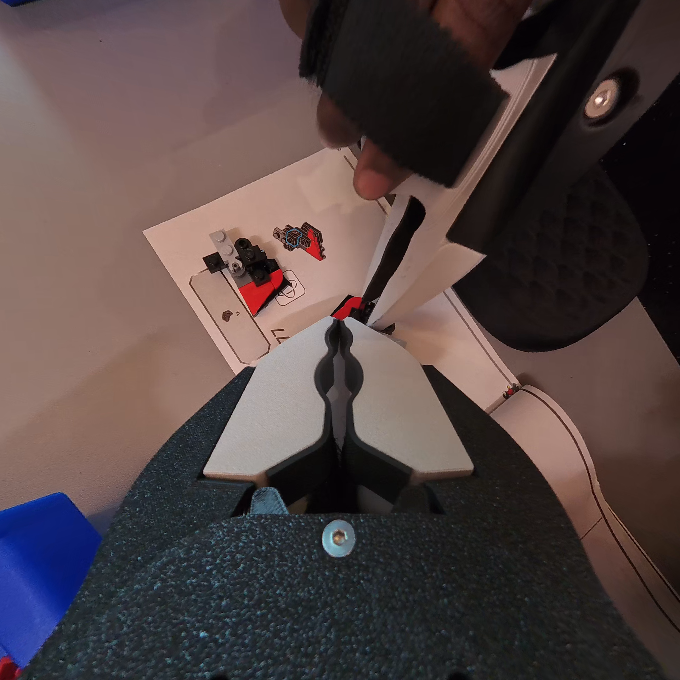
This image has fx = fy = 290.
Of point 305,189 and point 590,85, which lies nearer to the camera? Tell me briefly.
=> That's point 590,85.
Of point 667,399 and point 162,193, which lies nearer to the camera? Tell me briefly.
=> That's point 162,193.
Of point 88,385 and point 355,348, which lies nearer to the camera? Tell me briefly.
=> That's point 355,348.
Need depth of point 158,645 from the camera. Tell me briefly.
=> Somewhere near 4 centimeters.
